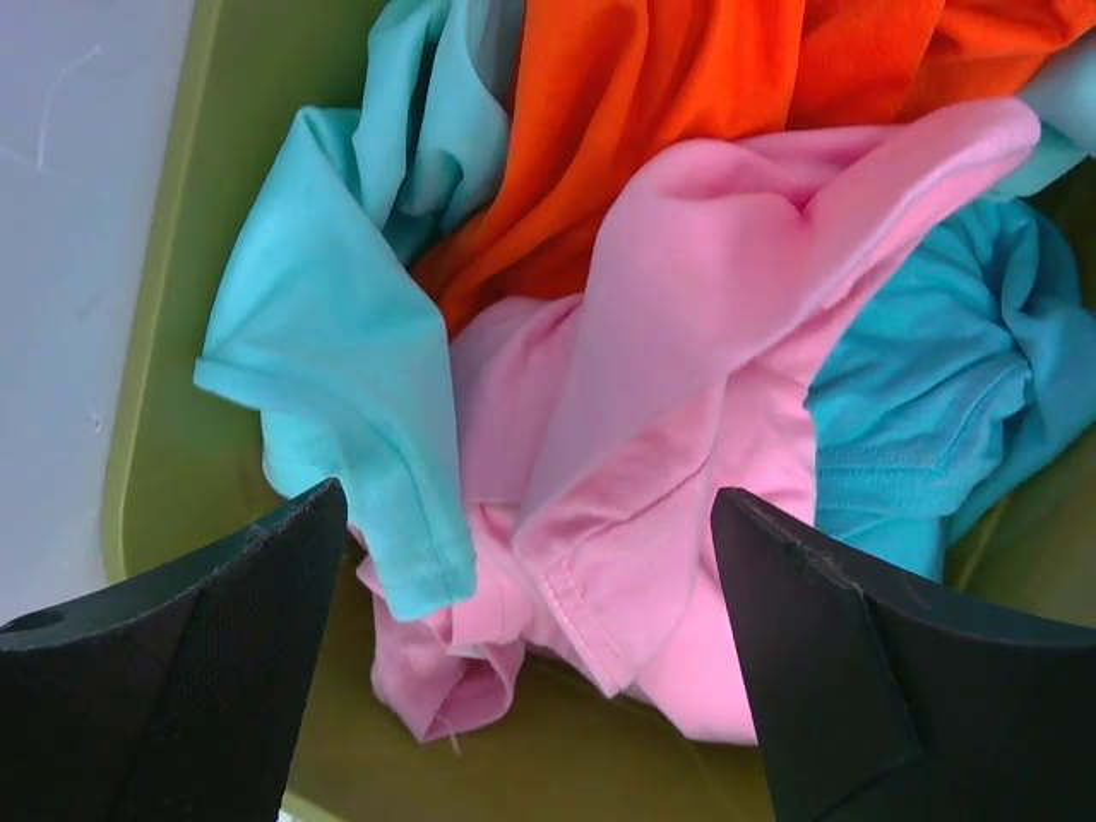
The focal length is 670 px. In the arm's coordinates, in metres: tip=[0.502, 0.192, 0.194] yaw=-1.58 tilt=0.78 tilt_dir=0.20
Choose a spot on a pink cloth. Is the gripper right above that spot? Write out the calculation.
Pink cloth: pixel (622, 401)
Spot straight below the gripper: (553, 475)
Gap right in the image: about 0.017 m
Gap up in the image: about 0.019 m
Image right, in the arm's axes = (cos(yaw), sin(yaw)) = (cos(-1.58), sin(-1.58)) = (-0.009, -1.000)
Image up, in the arm's axes = (-sin(yaw), cos(yaw)) = (1.000, -0.009)
Move = gap right * image right + gap up * image up = 0.017 * (-0.009, -1.000) + 0.019 * (1.000, -0.009) = (0.019, -0.017) m
Target = tip + move = (0.502, 0.192) + (0.019, -0.017) = (0.521, 0.175) m
Distance to move = sqrt(0.019^2 + (-0.017)^2) = 0.025 m
Lined up (within 0.02 m)? 0.025 >= 0.02, so no
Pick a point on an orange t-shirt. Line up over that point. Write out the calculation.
Orange t-shirt: pixel (622, 77)
Spot straight below the gripper: (553, 475)
Gap right in the image: about 0.014 m
Gap up in the image: about 0.103 m
Image right, in the arm's axes = (cos(yaw), sin(yaw)) = (cos(-1.58), sin(-1.58)) = (-0.009, -1.000)
Image up, in the arm's axes = (-sin(yaw), cos(yaw)) = (1.000, -0.009)
Move = gap right * image right + gap up * image up = 0.014 * (-0.009, -1.000) + 0.103 * (1.000, -0.009) = (0.103, -0.015) m
Target = tip + move = (0.502, 0.192) + (0.103, -0.015) = (0.605, 0.177) m
Distance to move = sqrt(0.103^2 + (-0.015)^2) = 0.104 m
Lined up before moving (within 0.02 m)? 0.104 >= 0.02, so no
